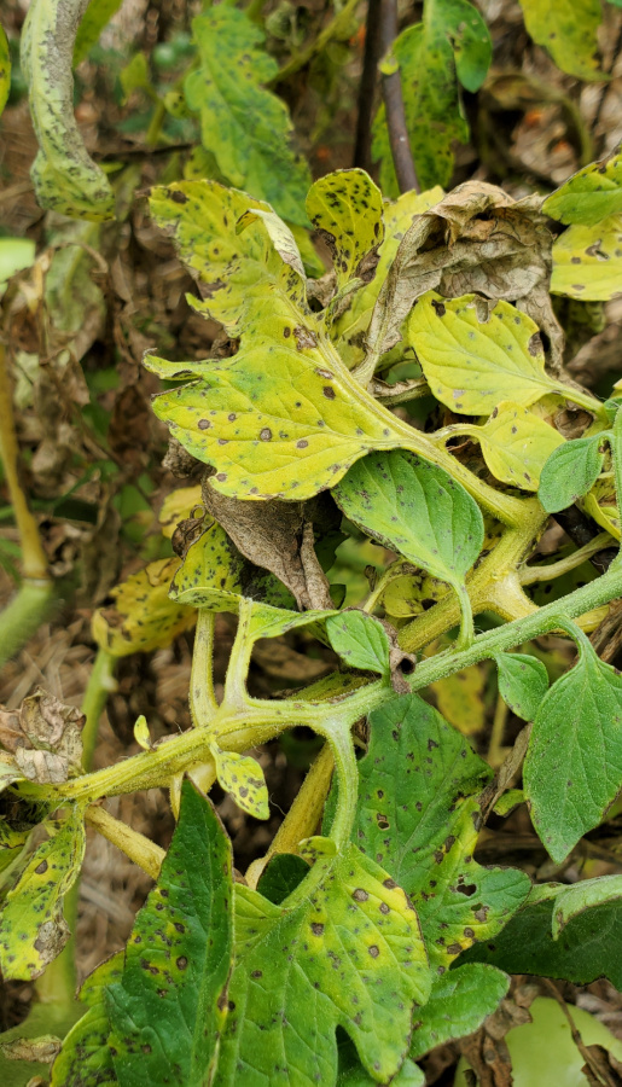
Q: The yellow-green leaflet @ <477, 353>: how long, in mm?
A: 43 millimeters
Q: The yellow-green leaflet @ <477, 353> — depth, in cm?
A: 31.0 centimeters
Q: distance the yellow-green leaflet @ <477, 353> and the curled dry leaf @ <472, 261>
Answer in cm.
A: 2.4 centimeters
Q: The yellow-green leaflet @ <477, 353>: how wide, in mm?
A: 30 millimeters
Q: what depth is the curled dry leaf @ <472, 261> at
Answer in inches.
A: 12.3 inches
